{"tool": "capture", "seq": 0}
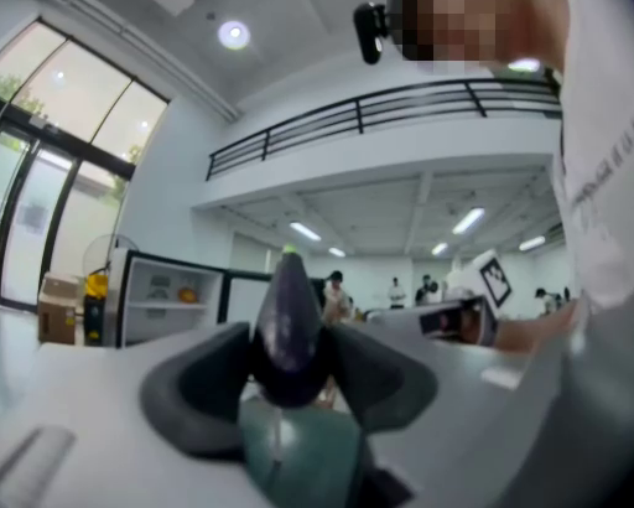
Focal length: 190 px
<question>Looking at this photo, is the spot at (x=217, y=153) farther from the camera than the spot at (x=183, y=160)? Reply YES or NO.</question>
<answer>YES</answer>
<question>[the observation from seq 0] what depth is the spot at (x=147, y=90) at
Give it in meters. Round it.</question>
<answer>1.9</answer>
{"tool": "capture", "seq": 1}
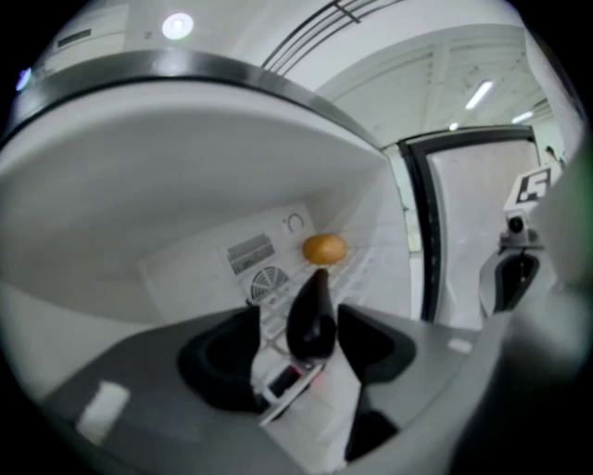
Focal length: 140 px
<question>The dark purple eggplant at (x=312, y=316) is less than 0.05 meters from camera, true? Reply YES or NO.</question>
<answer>NO</answer>
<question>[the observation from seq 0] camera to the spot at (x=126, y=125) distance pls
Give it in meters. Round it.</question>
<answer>1.8</answer>
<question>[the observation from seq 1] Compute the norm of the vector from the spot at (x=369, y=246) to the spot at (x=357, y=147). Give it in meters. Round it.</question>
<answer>0.2</answer>
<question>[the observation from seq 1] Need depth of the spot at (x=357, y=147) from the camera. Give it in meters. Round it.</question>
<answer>0.1</answer>
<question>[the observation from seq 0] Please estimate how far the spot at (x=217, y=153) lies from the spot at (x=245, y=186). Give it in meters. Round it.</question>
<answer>1.7</answer>
